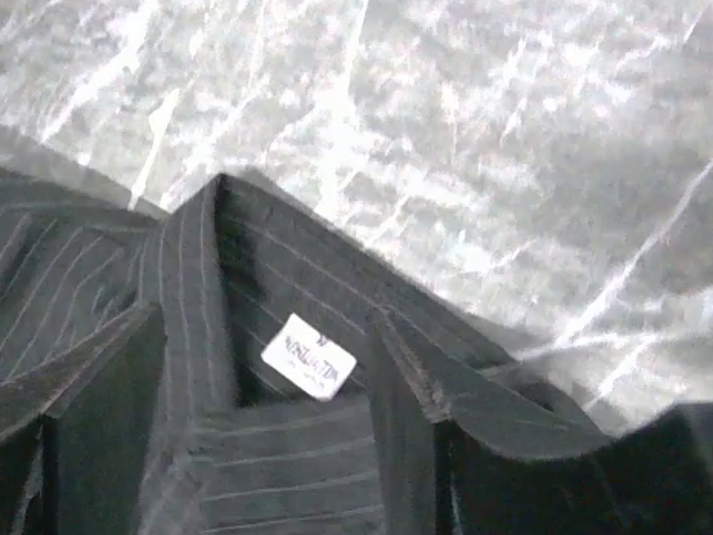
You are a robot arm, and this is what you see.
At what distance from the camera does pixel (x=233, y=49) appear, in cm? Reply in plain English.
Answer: Along the camera's viewing axis, pixel (x=233, y=49) is 29.0cm out.
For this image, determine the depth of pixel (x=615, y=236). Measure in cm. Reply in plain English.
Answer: Pixel (x=615, y=236) sits 24.0cm from the camera.
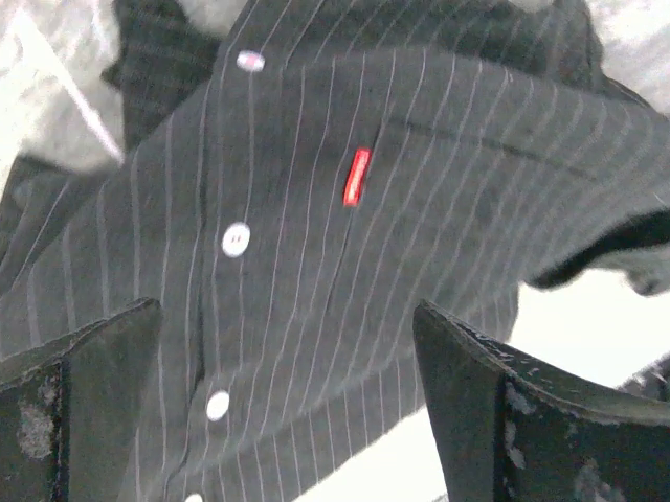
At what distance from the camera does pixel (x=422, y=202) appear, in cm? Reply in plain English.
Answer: Along the camera's viewing axis, pixel (x=422, y=202) is 21.1cm out.
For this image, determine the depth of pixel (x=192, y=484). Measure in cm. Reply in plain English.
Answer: Pixel (x=192, y=484) sits 24.5cm from the camera.
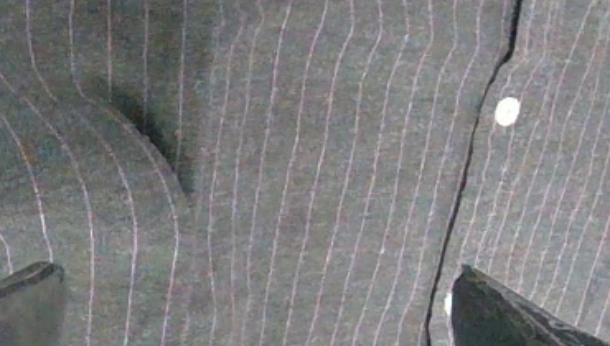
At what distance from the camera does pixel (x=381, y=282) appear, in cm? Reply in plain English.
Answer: Along the camera's viewing axis, pixel (x=381, y=282) is 29.5cm out.
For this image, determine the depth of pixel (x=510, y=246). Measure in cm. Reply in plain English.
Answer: Pixel (x=510, y=246) sits 33.1cm from the camera.
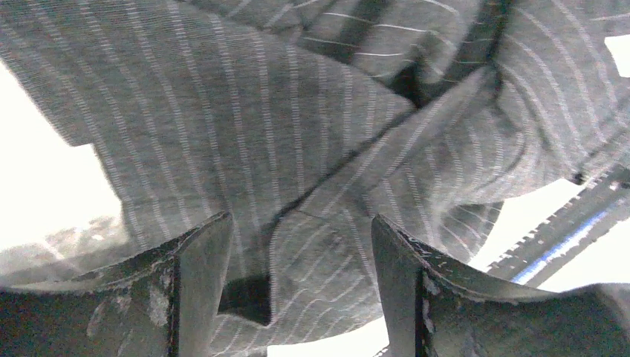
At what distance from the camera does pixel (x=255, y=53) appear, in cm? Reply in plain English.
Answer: Along the camera's viewing axis, pixel (x=255, y=53) is 12.8cm out.
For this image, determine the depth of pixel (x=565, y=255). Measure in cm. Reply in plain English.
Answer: Pixel (x=565, y=255) sits 38.7cm from the camera.
